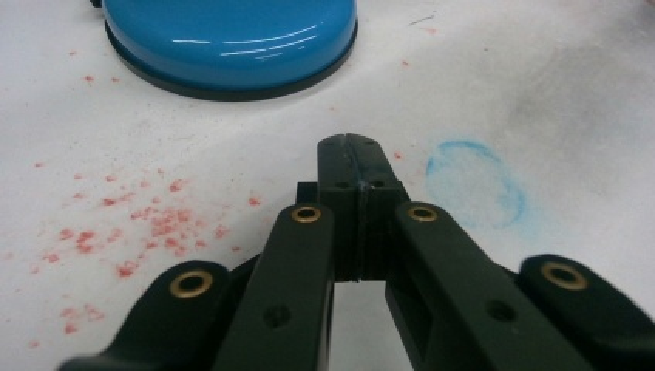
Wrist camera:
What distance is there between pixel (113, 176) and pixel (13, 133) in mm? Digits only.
52

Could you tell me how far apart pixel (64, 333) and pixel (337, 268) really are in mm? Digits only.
91

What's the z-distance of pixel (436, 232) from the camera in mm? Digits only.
72

